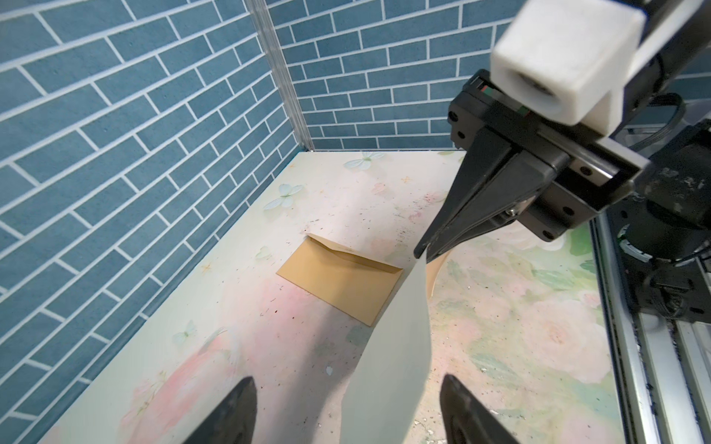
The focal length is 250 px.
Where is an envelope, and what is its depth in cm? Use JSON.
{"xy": [354, 281], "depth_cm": 43.3}
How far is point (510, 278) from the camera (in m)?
0.37
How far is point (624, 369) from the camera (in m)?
0.28
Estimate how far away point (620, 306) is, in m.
0.31
